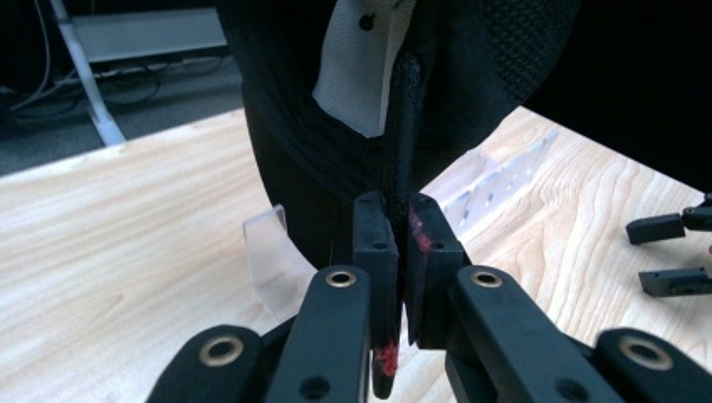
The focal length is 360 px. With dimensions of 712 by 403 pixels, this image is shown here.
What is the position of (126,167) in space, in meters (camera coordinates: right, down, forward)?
(-0.212, -0.034, 0.331)

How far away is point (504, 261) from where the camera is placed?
0.30m

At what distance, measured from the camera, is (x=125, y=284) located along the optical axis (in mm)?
247

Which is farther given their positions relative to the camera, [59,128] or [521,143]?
[59,128]

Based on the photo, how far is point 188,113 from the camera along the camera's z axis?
1601 millimetres

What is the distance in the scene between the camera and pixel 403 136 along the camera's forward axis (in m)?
0.09

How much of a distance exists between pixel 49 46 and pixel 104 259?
5.153ft

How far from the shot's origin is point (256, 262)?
0.24 m

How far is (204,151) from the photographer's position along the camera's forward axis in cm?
36.1

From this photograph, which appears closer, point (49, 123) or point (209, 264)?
point (209, 264)

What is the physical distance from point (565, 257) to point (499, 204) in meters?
0.07

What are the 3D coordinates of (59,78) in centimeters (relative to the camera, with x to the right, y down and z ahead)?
(-119.6, -50.5, 144.2)

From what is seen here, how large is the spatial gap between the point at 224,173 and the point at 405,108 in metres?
0.29

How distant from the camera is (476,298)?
6.6cm

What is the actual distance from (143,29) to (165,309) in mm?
1508

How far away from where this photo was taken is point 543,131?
47.5cm

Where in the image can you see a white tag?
(356, 68)

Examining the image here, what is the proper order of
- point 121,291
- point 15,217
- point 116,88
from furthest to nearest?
point 116,88 > point 15,217 > point 121,291
